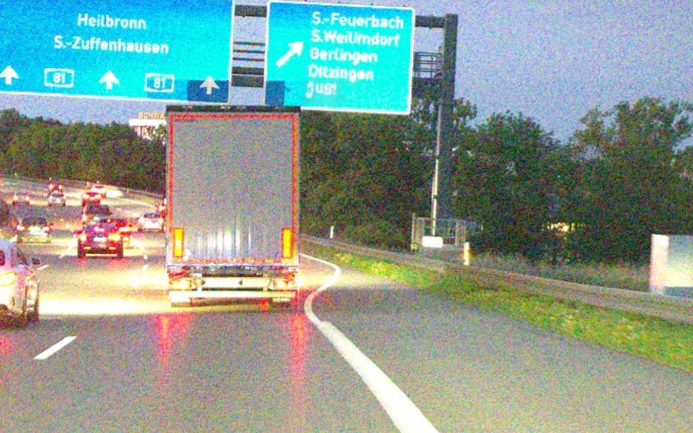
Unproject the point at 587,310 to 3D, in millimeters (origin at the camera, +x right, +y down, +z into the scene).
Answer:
(3933, 1528, 40640)

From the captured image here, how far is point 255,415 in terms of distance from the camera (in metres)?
20.9

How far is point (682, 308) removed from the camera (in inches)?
1328

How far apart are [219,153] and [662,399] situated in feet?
76.8

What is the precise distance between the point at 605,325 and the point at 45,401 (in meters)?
15.9

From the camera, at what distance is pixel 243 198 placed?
4608 centimetres

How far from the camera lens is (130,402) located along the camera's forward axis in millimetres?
22746

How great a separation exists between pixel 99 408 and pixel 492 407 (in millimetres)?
3470

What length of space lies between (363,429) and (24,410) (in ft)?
11.5

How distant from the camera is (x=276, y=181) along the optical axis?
46115 millimetres

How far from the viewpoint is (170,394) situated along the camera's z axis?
23786 millimetres

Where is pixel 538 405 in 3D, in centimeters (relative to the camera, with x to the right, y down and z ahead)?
(174, 170, 2251)

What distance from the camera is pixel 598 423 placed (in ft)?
66.2

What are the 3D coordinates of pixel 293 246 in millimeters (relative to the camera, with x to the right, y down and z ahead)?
(-988, 553, 46123)

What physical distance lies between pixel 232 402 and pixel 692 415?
4.22 meters

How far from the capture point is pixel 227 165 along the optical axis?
4609 cm

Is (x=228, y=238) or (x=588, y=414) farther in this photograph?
(x=228, y=238)

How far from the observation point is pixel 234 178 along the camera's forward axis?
46066mm

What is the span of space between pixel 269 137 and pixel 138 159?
96.2 inches
